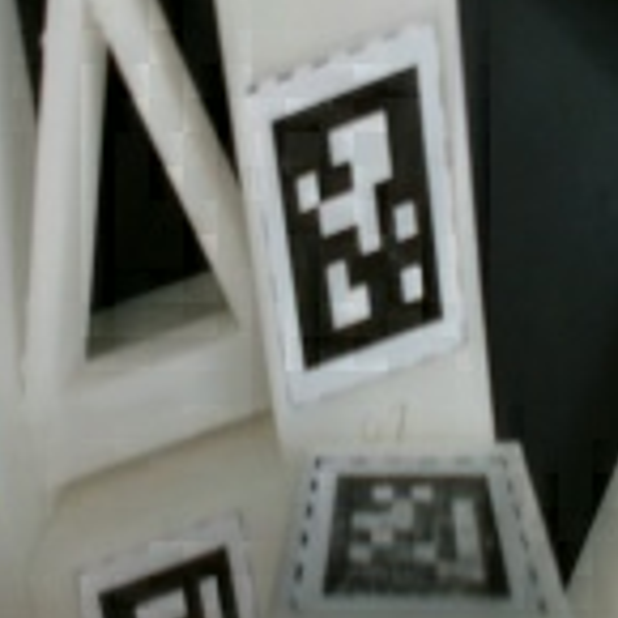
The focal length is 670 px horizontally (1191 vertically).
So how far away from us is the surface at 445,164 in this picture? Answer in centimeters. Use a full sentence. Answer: Relative to the camera, the surface at 445,164 sits at a depth of 8.8 cm.
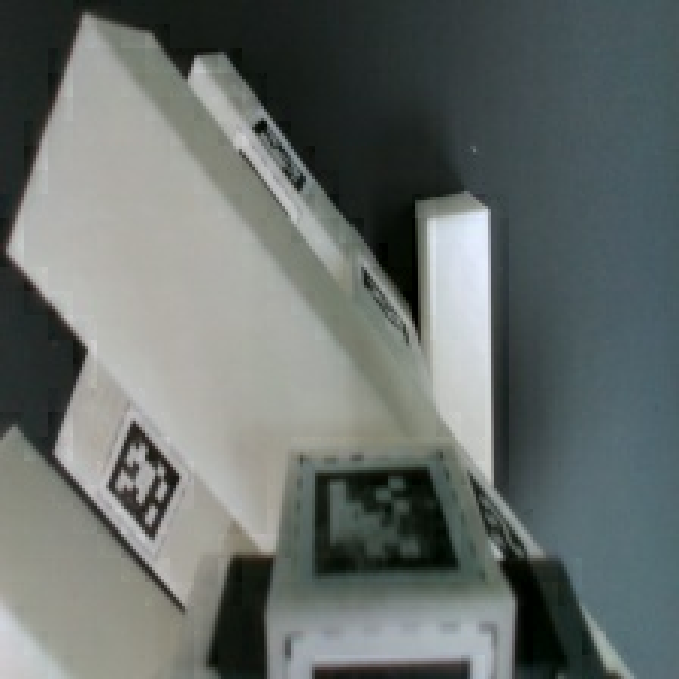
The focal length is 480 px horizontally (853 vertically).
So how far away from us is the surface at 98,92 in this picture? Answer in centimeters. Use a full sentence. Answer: Relative to the camera, the surface at 98,92 sits at a depth of 8.3 cm.
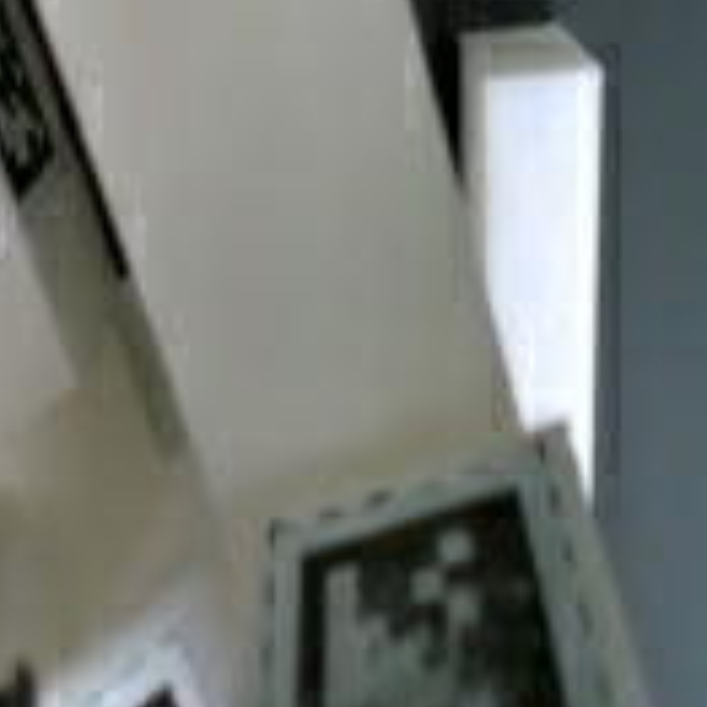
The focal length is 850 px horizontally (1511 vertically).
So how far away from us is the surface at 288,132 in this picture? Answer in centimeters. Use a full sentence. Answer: Relative to the camera, the surface at 288,132 sits at a depth of 8.1 cm.
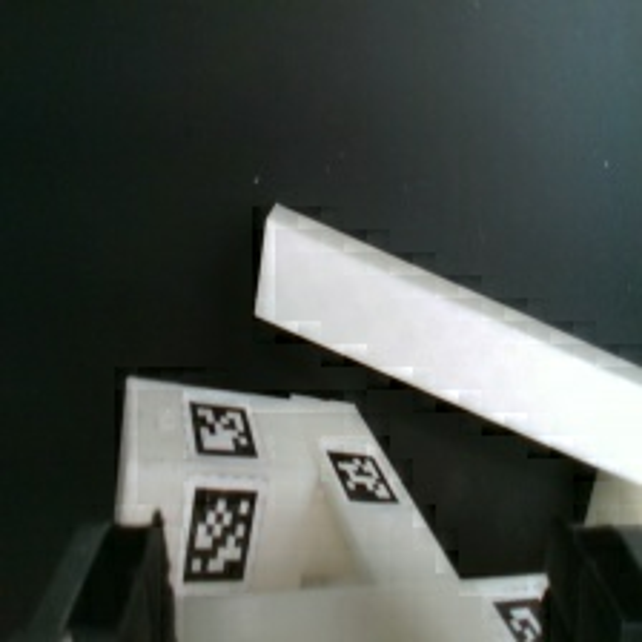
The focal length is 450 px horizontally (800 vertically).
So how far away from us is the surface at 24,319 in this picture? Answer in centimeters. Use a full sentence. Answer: Relative to the camera, the surface at 24,319 sits at a depth of 19.0 cm.
